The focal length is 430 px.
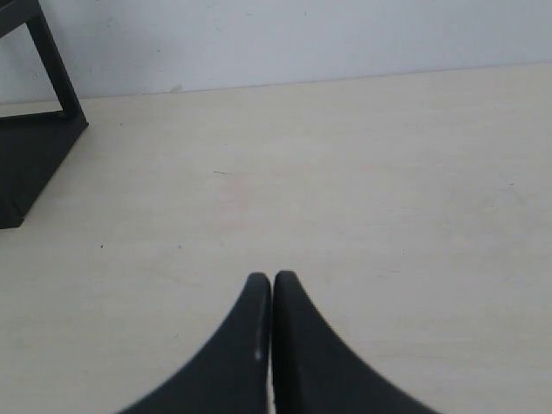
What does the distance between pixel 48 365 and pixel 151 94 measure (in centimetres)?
47.7

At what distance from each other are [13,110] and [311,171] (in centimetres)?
52.2

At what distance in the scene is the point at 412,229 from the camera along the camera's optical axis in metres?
0.381

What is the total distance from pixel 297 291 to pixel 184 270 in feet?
0.919

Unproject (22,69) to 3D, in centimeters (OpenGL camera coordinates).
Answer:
(-39.9, 21.7, -67.3)

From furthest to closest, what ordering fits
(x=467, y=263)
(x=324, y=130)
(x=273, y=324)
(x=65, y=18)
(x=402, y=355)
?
(x=65, y=18), (x=324, y=130), (x=467, y=263), (x=402, y=355), (x=273, y=324)

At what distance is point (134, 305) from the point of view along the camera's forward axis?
1.132 feet

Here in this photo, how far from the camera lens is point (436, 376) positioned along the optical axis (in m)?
0.276

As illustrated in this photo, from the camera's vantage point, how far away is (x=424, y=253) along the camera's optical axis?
358 millimetres

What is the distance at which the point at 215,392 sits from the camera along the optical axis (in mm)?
65

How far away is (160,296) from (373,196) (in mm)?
218

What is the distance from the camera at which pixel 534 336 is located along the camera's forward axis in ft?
0.954

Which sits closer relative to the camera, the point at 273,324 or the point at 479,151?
the point at 273,324

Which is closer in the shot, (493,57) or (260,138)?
(260,138)

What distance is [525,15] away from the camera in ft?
1.941

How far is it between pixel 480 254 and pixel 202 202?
0.852 feet

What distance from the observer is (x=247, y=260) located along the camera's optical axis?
371 millimetres

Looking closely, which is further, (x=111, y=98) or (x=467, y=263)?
(x=111, y=98)

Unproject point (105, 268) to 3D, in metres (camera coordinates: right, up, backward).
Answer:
(-0.150, -0.053, -0.382)

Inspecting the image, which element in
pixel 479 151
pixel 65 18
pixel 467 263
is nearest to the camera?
pixel 467 263

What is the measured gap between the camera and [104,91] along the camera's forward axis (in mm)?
699

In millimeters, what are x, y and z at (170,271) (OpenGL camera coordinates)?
(-90, -55, -370)

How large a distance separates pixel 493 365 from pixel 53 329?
31.2cm
